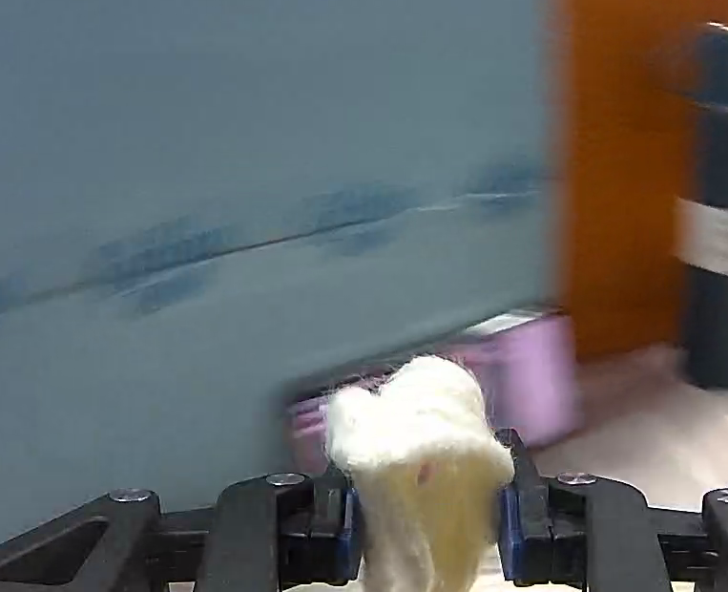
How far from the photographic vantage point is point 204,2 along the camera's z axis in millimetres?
237

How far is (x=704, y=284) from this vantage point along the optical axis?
1.280 feet

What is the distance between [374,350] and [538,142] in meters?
0.133

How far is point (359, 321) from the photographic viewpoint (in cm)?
30.9

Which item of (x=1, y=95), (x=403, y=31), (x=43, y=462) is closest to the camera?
(x=1, y=95)

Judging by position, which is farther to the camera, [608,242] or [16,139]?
[608,242]

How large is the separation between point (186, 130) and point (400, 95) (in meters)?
0.095

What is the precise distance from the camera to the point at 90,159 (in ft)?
0.759

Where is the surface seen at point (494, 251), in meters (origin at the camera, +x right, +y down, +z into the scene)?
(0.064, -0.022, 0.342)

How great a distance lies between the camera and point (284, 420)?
30.1cm

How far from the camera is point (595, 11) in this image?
37.9cm

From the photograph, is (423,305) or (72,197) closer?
(72,197)

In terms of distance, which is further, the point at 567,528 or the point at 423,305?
the point at 423,305

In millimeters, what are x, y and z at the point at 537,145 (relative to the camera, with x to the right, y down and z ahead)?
(87, -76, 341)

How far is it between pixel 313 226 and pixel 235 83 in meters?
0.067

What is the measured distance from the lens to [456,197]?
1.051 ft

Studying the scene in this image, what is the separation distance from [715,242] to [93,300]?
1.096 feet

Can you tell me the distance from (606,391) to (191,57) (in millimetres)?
303

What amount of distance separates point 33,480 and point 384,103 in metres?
0.209

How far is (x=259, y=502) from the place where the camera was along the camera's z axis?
98mm

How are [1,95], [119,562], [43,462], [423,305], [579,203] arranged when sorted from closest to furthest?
1. [119,562]
2. [1,95]
3. [43,462]
4. [423,305]
5. [579,203]

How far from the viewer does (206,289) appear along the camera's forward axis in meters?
0.268

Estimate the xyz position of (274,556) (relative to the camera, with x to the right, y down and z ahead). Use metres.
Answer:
(-0.012, 0.032, 0.084)
